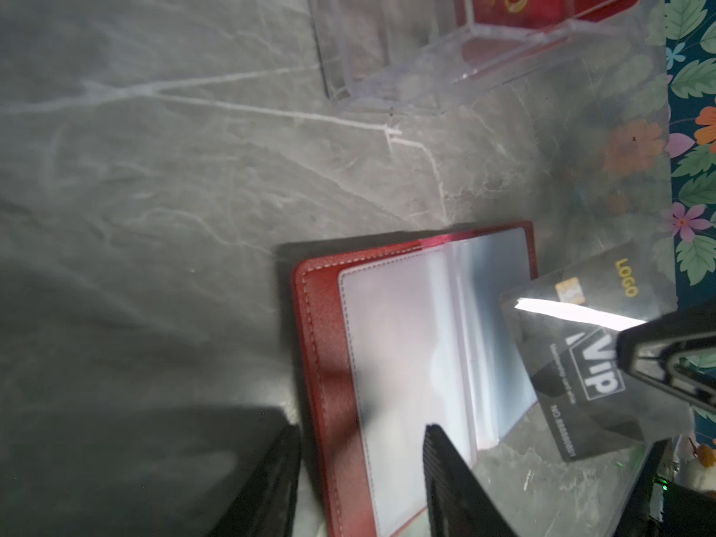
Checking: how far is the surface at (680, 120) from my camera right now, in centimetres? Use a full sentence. In this image, the depth of the surface at (680, 120) is roughly 47.5 cm.
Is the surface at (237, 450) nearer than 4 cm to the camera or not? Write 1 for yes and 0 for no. 0
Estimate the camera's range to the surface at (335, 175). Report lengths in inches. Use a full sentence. Relative to the camera, the surface at (335, 175) sits at a depth of 4.4 in.
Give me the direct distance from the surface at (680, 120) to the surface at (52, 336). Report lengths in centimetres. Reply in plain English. Straight-line distance, the surface at (680, 120) to the surface at (52, 336): 76.4 cm.
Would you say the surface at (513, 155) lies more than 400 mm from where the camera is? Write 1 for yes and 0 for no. 0
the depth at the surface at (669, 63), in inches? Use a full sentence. The distance from the camera to the surface at (669, 63) is 18.6 in.
